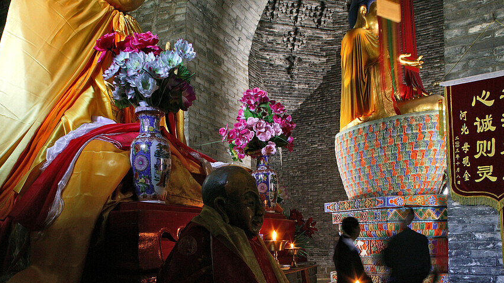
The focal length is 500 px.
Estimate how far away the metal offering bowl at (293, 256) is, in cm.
324.6
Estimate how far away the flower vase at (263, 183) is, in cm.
335.2
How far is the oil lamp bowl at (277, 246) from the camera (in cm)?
308.2
